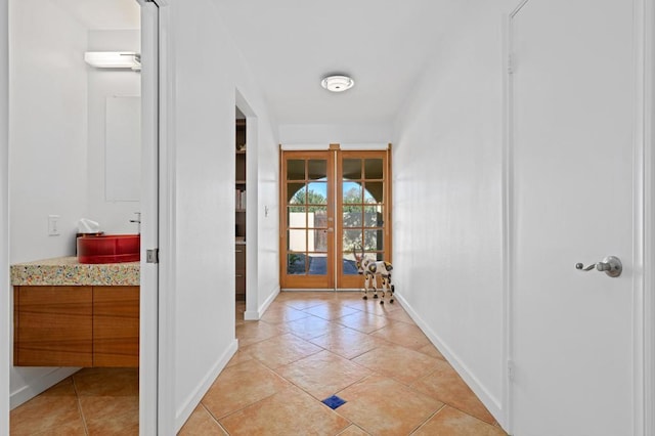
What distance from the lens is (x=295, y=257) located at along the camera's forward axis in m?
5.36

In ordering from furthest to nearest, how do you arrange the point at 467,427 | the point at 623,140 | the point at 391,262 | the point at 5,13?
the point at 391,262, the point at 467,427, the point at 623,140, the point at 5,13

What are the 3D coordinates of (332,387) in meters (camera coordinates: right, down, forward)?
(0.03, 1.06, 2.22)

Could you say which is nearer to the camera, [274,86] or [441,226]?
[441,226]

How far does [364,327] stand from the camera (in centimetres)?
347

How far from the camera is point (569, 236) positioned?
1319 mm

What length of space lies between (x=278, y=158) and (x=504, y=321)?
406cm

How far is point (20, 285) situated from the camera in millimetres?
1916

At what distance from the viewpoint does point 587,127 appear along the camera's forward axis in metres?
1.22

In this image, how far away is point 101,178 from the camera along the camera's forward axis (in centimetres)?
263

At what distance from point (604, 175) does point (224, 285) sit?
2320mm

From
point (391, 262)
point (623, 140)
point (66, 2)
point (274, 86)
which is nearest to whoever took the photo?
point (623, 140)

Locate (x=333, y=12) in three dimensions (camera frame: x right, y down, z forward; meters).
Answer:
(0.04, -1.42, 2.45)

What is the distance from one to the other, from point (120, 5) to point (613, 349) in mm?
3209

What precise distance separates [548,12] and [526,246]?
0.98 meters

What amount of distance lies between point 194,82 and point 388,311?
10.3 feet

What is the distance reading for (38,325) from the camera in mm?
1920

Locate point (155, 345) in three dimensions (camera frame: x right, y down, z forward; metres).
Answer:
(-0.79, 0.58, 1.62)

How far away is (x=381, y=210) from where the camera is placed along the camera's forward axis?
5.36 m

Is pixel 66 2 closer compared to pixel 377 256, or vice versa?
pixel 66 2

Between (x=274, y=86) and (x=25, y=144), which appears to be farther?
(x=274, y=86)

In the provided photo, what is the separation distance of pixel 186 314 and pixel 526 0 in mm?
2256

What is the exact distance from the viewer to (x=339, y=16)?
8.20 ft
